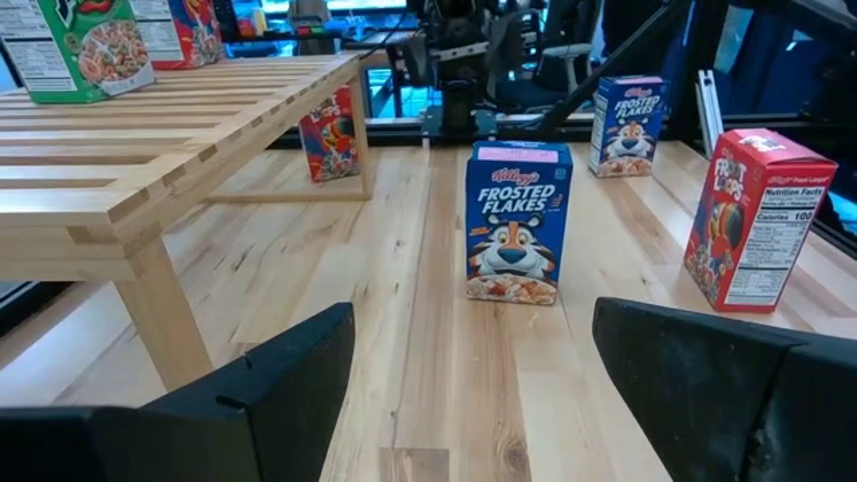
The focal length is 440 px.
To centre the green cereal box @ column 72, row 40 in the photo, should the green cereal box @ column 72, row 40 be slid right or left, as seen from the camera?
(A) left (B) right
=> (B)
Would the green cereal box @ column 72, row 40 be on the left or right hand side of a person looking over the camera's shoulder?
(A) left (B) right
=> (A)
